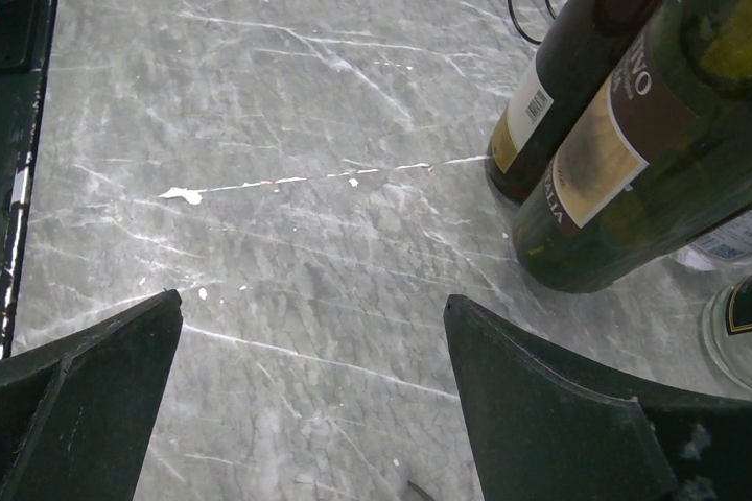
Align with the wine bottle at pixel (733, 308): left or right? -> Confirmed: right.
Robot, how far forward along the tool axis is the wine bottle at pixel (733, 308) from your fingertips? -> 7.3 cm more.
